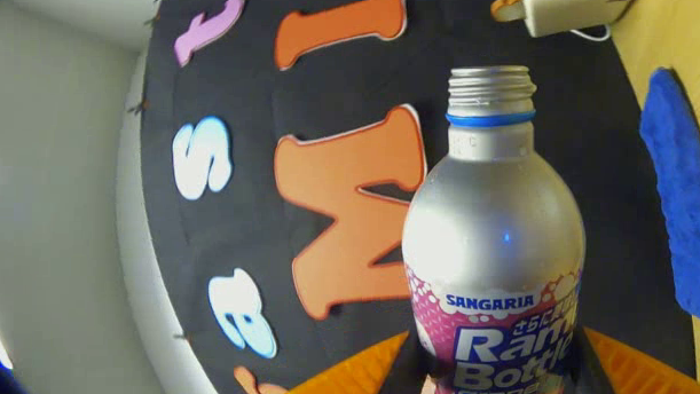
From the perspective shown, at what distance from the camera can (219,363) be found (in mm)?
844

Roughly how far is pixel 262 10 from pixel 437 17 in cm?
43.3

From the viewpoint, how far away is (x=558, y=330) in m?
0.093

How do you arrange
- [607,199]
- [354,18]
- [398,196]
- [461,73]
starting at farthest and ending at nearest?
[354,18] → [398,196] → [607,199] → [461,73]

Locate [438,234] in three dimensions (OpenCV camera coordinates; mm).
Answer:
(23, 11, 95)

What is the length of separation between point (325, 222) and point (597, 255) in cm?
42.4

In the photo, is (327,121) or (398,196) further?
(327,121)

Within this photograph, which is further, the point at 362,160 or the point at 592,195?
the point at 362,160

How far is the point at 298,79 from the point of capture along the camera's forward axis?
0.673m

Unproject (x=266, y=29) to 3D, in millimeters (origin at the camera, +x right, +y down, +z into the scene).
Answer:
(-218, -403, 730)

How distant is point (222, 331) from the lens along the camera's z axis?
818 millimetres

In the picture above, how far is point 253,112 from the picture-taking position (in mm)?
735

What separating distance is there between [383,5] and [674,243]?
2.123 ft

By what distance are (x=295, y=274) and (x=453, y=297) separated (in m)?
0.590

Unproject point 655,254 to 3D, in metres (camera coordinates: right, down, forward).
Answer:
(0.399, 0.099, 0.359)

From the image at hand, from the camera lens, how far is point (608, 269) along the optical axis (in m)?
0.390

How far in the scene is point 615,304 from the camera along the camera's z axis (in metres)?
0.379

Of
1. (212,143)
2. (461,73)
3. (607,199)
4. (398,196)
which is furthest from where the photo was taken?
(212,143)

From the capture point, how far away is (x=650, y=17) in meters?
0.276

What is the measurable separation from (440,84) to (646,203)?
0.372 m

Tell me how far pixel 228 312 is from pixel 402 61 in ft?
2.341

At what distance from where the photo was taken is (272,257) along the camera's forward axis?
701 mm

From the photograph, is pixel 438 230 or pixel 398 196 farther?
pixel 398 196
